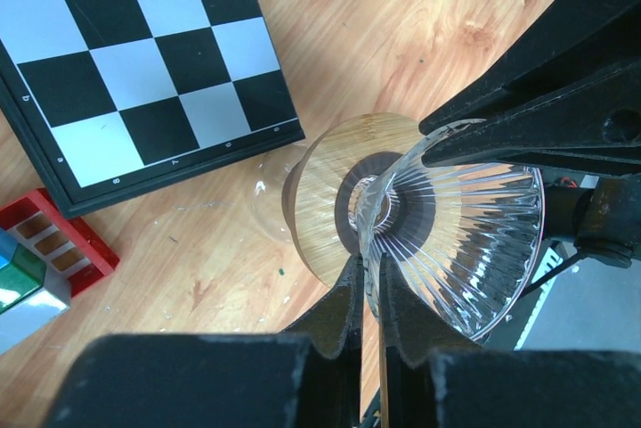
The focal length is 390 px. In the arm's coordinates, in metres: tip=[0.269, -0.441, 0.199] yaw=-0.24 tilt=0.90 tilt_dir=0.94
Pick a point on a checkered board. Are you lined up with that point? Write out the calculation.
Checkered board: at (140, 89)
Going straight down, the gripper lands at: (335, 246)
Error right in the picture: about -0.089 m
Error up in the picture: about 0.087 m
Picture right, in the arm's axes = (cos(yaw), sin(yaw)) = (cos(-0.24), sin(-0.24)) = (0.971, -0.238)
Picture up, in the arm's axes = (-sin(yaw), cos(yaw)) = (0.238, 0.971)
Move = error right * picture right + error up * picture up = -0.089 * (0.971, -0.238) + 0.087 * (0.238, 0.971) = (-0.066, 0.106) m
Goal = tip + move = (0.269, -0.441) + (-0.066, 0.106) = (0.203, -0.335) m
Length of the move = sqrt((-0.066)^2 + 0.106^2) = 0.125 m
Lined up (within 0.02 m)? 0.125 >= 0.02, so no
